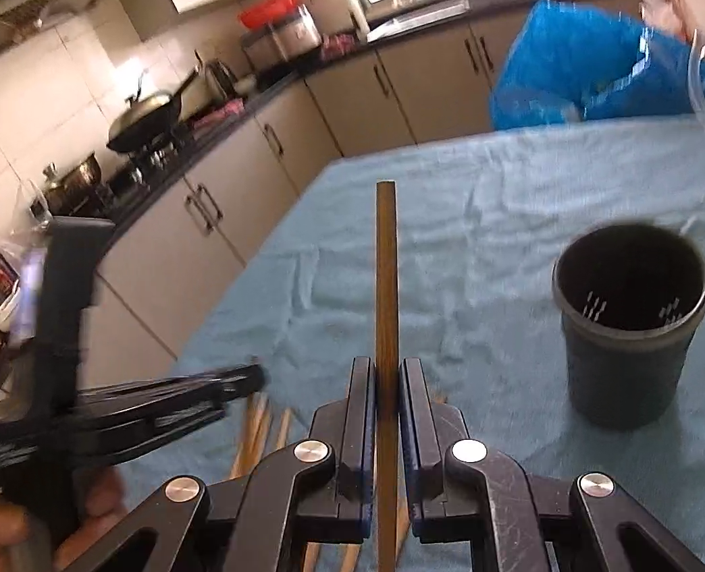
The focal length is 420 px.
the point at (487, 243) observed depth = 0.38 meters
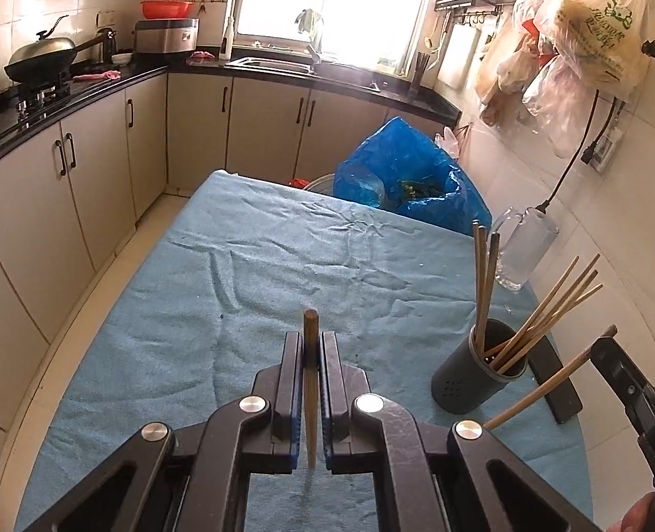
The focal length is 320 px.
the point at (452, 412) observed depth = 0.34 meters
